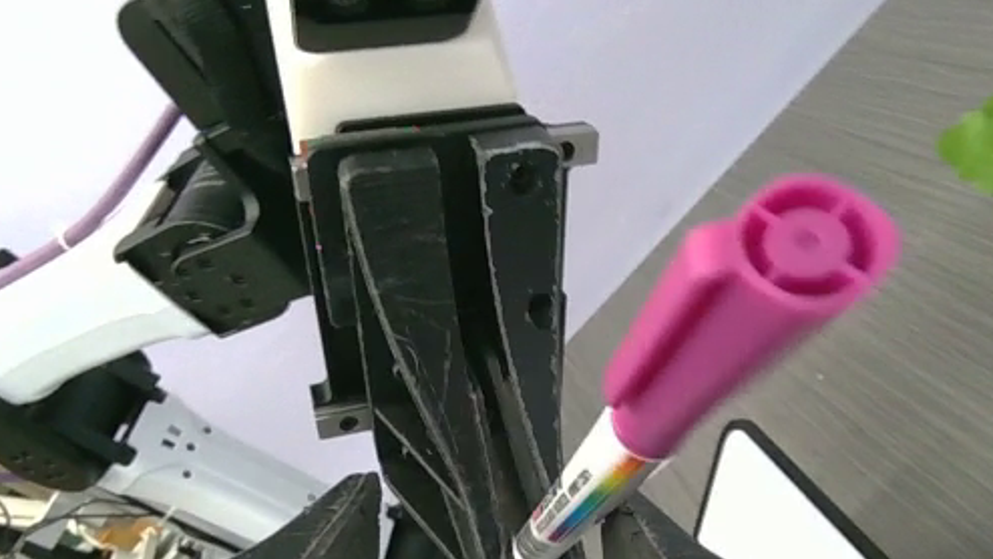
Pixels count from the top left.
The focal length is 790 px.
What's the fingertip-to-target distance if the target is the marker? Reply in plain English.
The marker lies roughly 91 mm from the fingertips.
